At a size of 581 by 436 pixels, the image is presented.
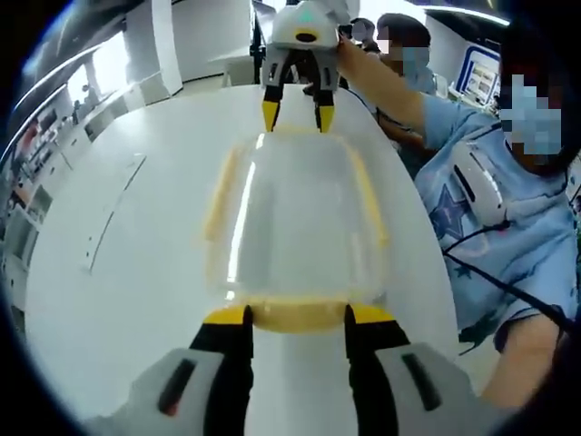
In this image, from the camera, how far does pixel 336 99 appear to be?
1.710ft

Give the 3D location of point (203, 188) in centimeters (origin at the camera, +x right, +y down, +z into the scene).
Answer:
(-14.4, -4.5, 27.4)

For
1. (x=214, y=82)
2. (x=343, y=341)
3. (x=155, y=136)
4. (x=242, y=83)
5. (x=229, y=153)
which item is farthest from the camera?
(x=214, y=82)

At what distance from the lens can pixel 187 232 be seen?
0.228 metres

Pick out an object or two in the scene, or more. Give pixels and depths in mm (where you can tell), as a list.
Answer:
- storage box (295, 218): 222 mm
- pale yellow side latch (218, 193): 264 mm
- light blue shirt (509, 246)

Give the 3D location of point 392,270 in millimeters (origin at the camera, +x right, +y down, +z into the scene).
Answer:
(119, 65, 208)

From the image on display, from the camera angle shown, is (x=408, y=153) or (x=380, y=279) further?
(x=408, y=153)

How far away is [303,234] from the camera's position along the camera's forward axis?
0.206 metres

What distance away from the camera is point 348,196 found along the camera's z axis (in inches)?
10.30

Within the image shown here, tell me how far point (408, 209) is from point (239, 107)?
486 mm

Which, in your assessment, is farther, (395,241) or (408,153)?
(408,153)

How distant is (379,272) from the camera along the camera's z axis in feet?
0.675

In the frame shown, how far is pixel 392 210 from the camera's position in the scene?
0.263 metres

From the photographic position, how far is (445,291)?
0.613 ft

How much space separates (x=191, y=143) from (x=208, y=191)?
17.7 centimetres

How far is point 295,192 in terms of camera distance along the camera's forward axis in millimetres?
263

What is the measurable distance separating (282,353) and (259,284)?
0.075 metres

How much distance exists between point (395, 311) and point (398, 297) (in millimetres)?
17
